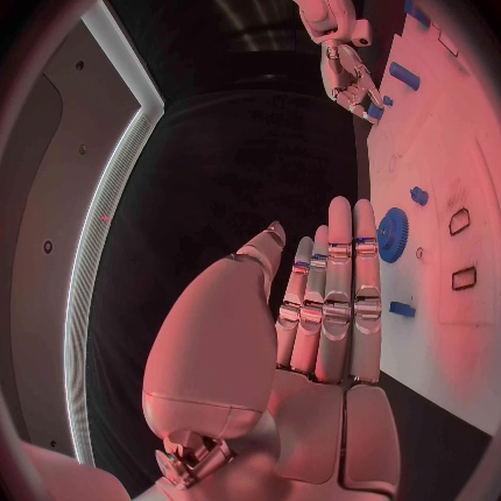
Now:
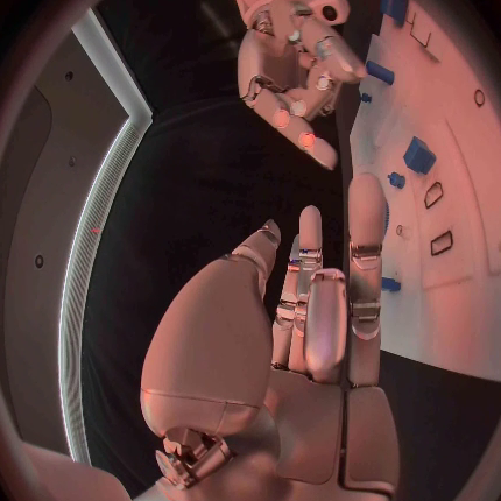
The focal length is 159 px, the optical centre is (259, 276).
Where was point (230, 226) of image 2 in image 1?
[239, 223]
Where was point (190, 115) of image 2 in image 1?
[202, 107]
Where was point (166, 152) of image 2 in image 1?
[177, 143]
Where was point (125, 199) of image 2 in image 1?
[134, 189]
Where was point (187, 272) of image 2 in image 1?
[194, 266]
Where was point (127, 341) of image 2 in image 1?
[132, 331]
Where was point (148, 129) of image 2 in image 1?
[160, 120]
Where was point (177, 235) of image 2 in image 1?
[186, 229]
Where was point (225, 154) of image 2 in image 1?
[237, 148]
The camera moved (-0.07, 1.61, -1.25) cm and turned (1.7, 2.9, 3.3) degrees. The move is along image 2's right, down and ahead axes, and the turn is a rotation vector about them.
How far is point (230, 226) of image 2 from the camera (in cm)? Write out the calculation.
Same point in image 1: (239, 223)
Lens distortion: too large to triangulate
Depth by eye ≈ 65.9 cm
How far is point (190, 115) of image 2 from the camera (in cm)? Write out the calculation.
Same point in image 1: (202, 107)
Lens distortion: too large to triangulate
Depth by eye ≈ 78.6 cm
